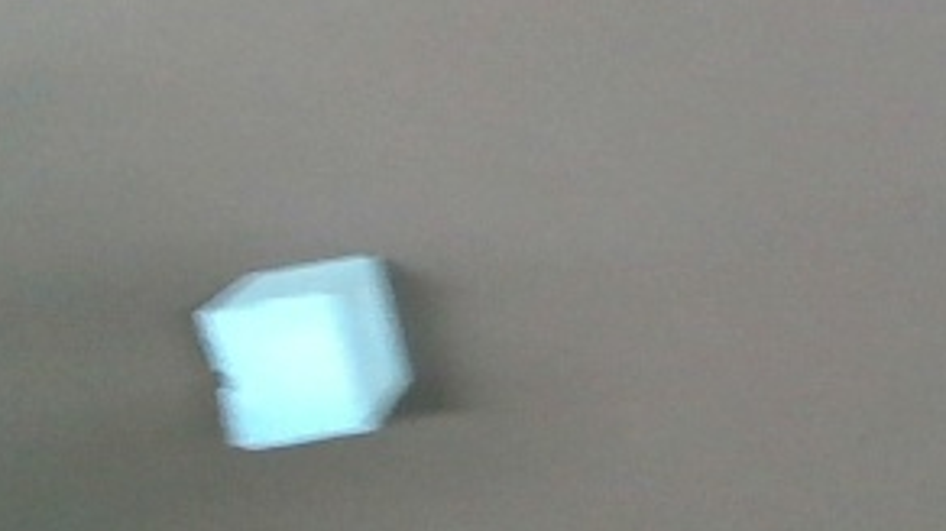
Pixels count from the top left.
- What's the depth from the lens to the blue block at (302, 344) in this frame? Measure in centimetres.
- About 51.8 cm.
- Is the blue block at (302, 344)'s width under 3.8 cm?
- no
